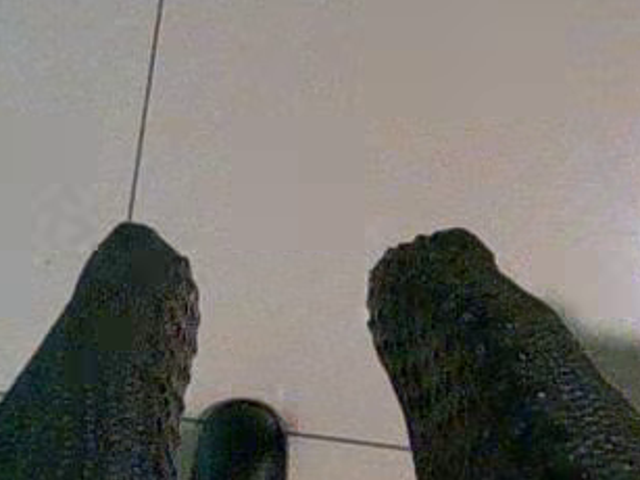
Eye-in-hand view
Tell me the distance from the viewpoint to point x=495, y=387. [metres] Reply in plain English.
Point x=495, y=387 lies at roughly 0.08 metres from the camera.
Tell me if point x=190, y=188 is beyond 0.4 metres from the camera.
yes
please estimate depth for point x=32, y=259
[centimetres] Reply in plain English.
Point x=32, y=259 is at a depth of 62 centimetres.
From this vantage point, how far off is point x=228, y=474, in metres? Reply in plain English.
Measured from the camera, point x=228, y=474 is 0.59 metres away.
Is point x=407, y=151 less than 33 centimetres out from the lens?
no
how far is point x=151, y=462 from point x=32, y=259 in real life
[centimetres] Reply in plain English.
Point x=32, y=259 and point x=151, y=462 sit about 59 centimetres from each other.
